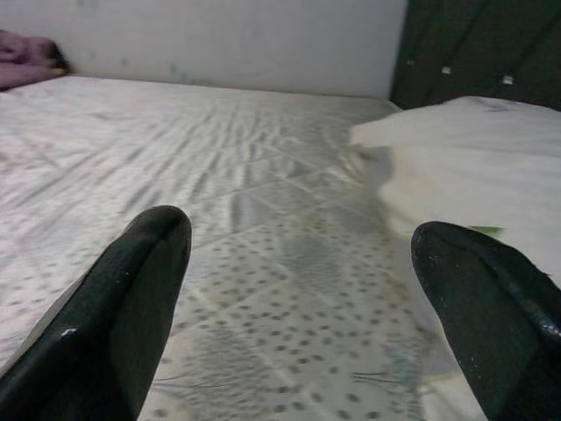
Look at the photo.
Q: I need to know which is nearer the camera, the point at <497, 343> or the point at <391, 267>.
A) the point at <497, 343>
B) the point at <391, 267>
A: A
Q: Compute the depth of the point at <139, 173> in camera coordinates.
A) 92.9 centimeters
B) 59.0 centimeters
A: B
Q: Camera-to-point at <75, 266> range?
A) 74.7 centimeters
B) 36.8 centimeters
A: B
Q: Tell me which of the point at <490, 168> and the point at <47, 255> is more distant from the lens.
A) the point at <47, 255>
B) the point at <490, 168>
A: A
Q: depth of the point at <74, 233>
A) 42.0 centimeters
B) 73.4 centimeters
A: A
